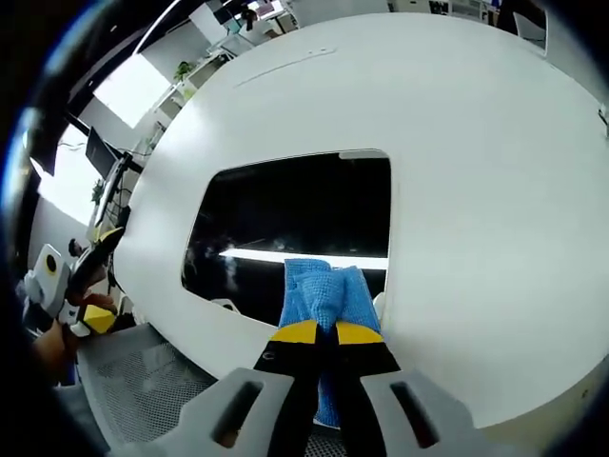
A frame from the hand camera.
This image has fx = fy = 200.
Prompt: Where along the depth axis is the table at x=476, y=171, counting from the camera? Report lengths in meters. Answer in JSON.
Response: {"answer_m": 0.128}

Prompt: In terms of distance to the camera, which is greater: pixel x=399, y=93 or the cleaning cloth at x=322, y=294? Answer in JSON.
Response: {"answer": "pixel x=399, y=93"}

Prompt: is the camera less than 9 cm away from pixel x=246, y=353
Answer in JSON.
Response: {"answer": false}

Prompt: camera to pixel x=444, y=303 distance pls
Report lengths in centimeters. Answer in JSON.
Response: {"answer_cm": 11.1}

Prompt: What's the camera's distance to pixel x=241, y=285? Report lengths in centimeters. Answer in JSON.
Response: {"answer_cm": 16.6}

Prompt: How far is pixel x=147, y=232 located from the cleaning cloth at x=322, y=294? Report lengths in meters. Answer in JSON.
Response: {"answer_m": 0.380}

